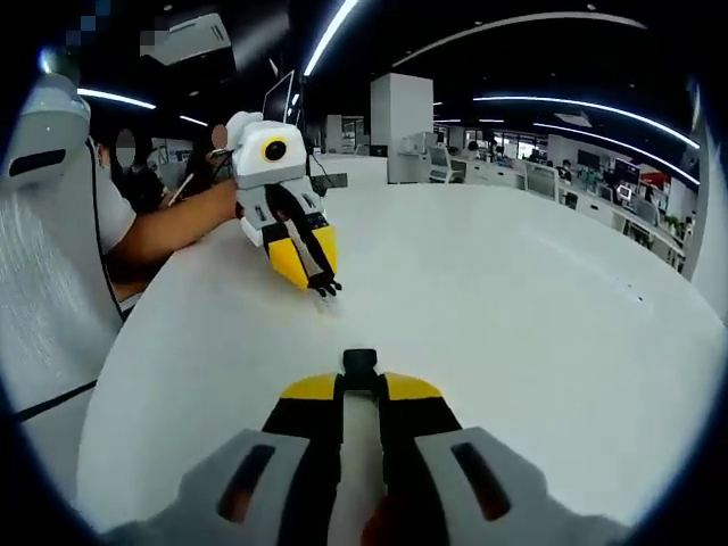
[request] How far away from the viewer does the surface at (521, 254) sit?
[reply] around 11in
[request] From where this photo was taken, how far away is the surface at (567, 263)?
[reply] around 10in
[request] Distance from the surface at (515, 112) to the surface at (324, 320)?
[reply] around 236in
[request] For the log: distance between the surface at (511, 138) and the surface at (539, 432)?
[reply] around 239in
[request] Is the surface at (346, 115) nearer than 300in to the camera or not? Return a boolean.
[reply] true
[request] is the camera less than 10in away from the surface at (324, 320)
Return a boolean.
[reply] true
[request] Which is closer to the camera if you compare the surface at (539, 432) and the surface at (511, 138)?
[reply] the surface at (539, 432)
